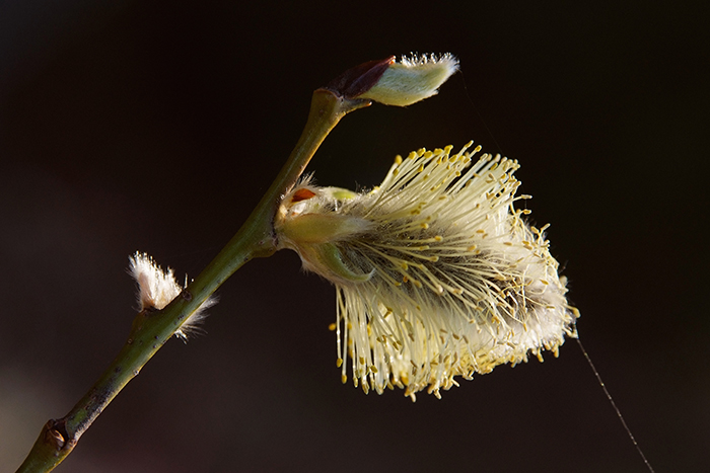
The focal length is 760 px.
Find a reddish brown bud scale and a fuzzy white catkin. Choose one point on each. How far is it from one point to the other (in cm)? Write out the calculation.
Reddish brown bud scale: at (359, 78), depth ≈ 7.7 cm
Fuzzy white catkin: at (430, 270), depth ≈ 8.4 cm
Difference in the image plane ≈ 2.1 cm
Depth difference = 8.4 - 7.7 = 0.7 cm
Straight-line distance = √(difference in the image plane² + depth difference²) = √(2.1² + 0.7²) = 2.2 cm
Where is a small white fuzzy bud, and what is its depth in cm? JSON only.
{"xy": [412, 79], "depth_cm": 7.8}
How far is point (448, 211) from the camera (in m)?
0.083
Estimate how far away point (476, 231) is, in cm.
8.3
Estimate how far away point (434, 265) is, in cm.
8.3
